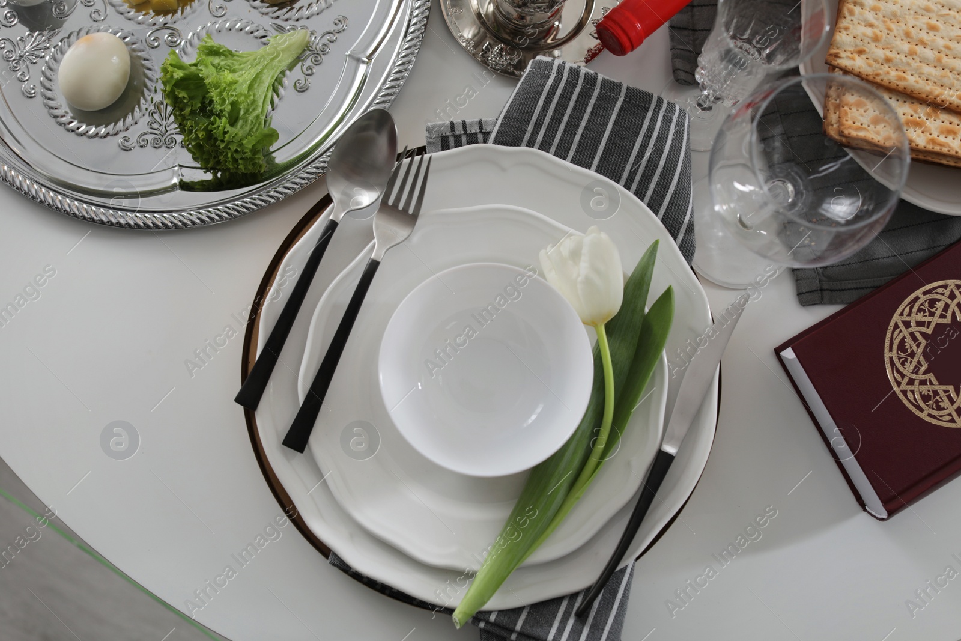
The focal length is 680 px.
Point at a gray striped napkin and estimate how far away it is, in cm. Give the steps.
Pixel: (594, 136)
Edge pixels: (430, 124), (690, 172)
Span in the image = sqrt((690 - 430)**2 + (172 - 124)**2) = 264 px
True span ~ 16.8 cm
Distance from the camera = focal length * true span / span in the image = 680 * 16.8 / 264 = 43.3 cm
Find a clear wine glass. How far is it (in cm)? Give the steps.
Pixel: (797, 182)
Edge pixels: (696, 268), (888, 103)
Span in the image = sqrt((888 - 696)**2 + (268 - 103)**2) = 253 px
True span ~ 15.9 cm
Distance from the camera = focal length * true span / span in the image = 680 * 15.9 / 253 = 42.7 cm
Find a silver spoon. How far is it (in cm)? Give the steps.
Pixel: (349, 195)
Edge pixels: (245, 405), (387, 112)
Span in the image = sqrt((387 - 245)**2 + (405 - 112)**2) = 326 px
True span ~ 20.0 cm
Distance from the camera = focal length * true span / span in the image = 680 * 20.0 / 326 = 41.7 cm
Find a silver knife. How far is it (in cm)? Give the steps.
Pixel: (674, 435)
Edge pixels: (584, 614), (743, 294)
Span in the image = sqrt((743 - 584)**2 + (614 - 294)**2) = 357 px
True span ~ 20.7 cm
Distance from the camera = focal length * true span / span in the image = 680 * 20.7 / 357 = 39.4 cm
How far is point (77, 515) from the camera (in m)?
0.432
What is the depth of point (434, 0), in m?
0.466
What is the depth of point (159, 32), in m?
0.459
